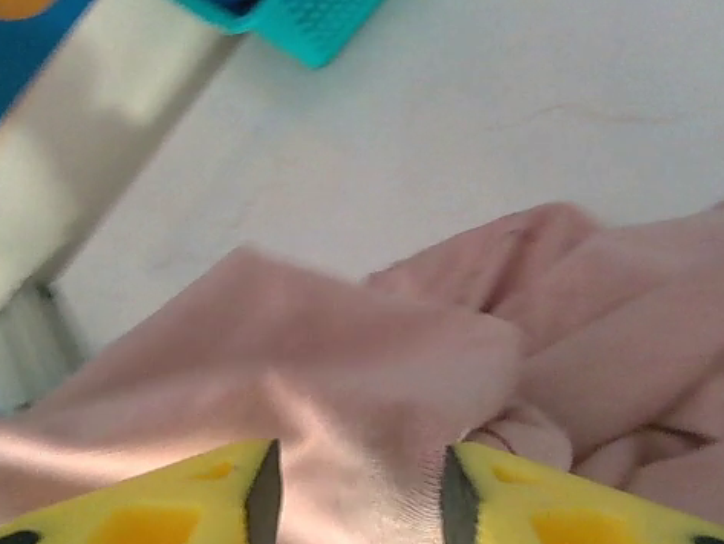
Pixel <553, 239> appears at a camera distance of 343 mm.
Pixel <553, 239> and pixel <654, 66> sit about 145 mm from each other.
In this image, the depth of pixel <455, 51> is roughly 486 mm.
